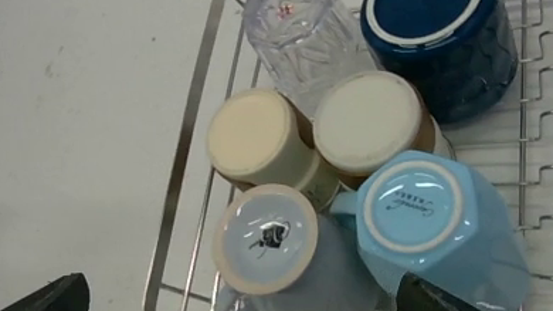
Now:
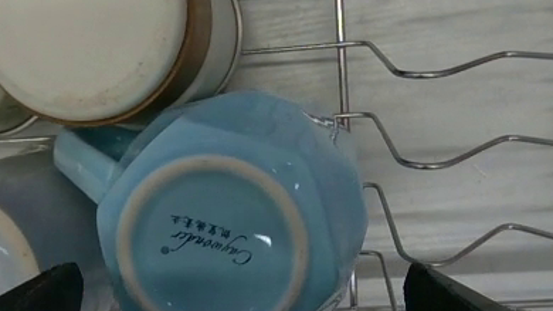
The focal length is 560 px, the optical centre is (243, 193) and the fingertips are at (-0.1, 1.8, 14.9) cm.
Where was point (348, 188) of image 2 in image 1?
[498, 201]
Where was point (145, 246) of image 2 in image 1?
[378, 205]
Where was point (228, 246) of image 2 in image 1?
[422, 207]
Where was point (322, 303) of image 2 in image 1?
[467, 240]
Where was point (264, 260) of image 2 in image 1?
[439, 214]
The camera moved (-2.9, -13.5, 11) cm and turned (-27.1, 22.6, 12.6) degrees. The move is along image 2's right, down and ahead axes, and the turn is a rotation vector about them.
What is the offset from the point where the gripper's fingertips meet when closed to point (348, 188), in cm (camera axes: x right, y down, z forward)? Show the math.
In image 1: (498, 201)
Lens distortion: small
With the camera's turn undone = (498, 201) rotated by (27.1, -22.6, -12.6) degrees = (240, -108)
Shift in y = -108 - 188 = -296 px
Pixels from centre = -108 - 193 = -301 px
Depth = (focal length * move down - pixels from centre * move ahead) / shift = (560 * (-13.5) - (-301) * 11) / (-296) = (-7560 - (-3311)) / (-296) = -4249 / (-296) = 14.4 cm
Right of the camera = (x - centre x) * depth / focal length = (348 - 243) * 14.4 / 560 = 2.7 cm
Down from the camera = (y - centre y) * depth / focal length = (188 - 193) * 14.4 / 560 = -0.1 cm
From the fingertips = (right, down, depth) - fingertips = (2.7, -0.1, 14.4) - (-0.1, 1.8, 14.9) = (2.8, -1.9, -0.5) cm
Would closing now pinch that exact spot? maybe
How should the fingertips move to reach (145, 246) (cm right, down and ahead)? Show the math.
In image 1: (378, 205)
Lens distortion: small
With the camera's turn undone = (378, 205) rotated by (27.1, -22.6, -12.6) degrees = (121, -86)
Shift in y = -86 - 246 = -332 px
Pixels from centre = -86 - 193 = -279 px
Depth = (focal length * move down - pixels from centre * move ahead) / shift = (560 * (-13.5) - (-279) * 11) / (-332) = (-7560 - (-3069)) / (-332) = -4491 / (-332) = 13.5 cm
Right of the camera = (x - centre x) * depth / focal length = (145 - 243) * 13.5 / 560 = -2.4 cm
Down from the camera = (y - centre y) * depth / focal length = (246 - 193) * 13.5 / 560 = 1.3 cm
From the fingertips = (right, down, depth) - fingertips = (-2.4, 1.3, 13.5) - (-0.1, 1.8, 14.9) = (-2.3, -0.5, -1.4) cm
Would closing now pinch that exact spot? maybe
